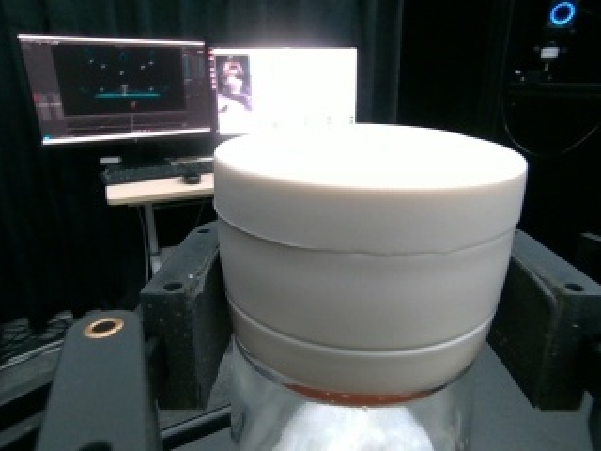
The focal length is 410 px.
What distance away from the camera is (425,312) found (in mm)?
63

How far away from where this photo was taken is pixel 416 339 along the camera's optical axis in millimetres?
65

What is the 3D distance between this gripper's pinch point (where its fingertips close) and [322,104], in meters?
1.67

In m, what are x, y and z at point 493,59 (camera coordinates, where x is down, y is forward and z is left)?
(-0.453, 1.091, -0.525)

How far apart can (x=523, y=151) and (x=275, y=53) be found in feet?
3.20

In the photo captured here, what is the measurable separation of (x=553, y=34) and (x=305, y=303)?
1.29 m

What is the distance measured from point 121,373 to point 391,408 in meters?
0.04

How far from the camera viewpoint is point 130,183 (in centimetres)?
146.9

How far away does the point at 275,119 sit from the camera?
1.67 m

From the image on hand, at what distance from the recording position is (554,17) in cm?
101.9

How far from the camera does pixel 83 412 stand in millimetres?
53

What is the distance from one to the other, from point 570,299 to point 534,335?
1.0 centimetres

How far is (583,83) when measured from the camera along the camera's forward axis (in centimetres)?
97.0

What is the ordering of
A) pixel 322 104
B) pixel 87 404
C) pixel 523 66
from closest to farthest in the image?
pixel 87 404
pixel 523 66
pixel 322 104

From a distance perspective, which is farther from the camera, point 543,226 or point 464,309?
point 543,226

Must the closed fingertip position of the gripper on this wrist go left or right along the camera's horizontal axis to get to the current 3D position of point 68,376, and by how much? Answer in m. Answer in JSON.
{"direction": "left", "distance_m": 0.046}

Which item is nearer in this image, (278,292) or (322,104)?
(278,292)

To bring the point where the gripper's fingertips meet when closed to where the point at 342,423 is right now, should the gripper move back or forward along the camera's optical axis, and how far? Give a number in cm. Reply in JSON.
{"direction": "back", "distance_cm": 4.2}

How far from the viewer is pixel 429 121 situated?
1.28 m

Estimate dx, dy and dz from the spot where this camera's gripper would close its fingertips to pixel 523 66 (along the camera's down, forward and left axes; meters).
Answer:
(-0.446, 0.988, -0.602)

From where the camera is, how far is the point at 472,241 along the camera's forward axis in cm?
6.1

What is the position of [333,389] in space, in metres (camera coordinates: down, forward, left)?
(0.028, 0.069, -0.006)

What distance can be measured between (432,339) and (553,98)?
1.26 meters

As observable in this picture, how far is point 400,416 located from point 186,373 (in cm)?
3.9

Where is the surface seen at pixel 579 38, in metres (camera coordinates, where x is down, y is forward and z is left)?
(-0.488, 1.035, -0.728)

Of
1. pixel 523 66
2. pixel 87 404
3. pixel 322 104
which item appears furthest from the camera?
pixel 322 104
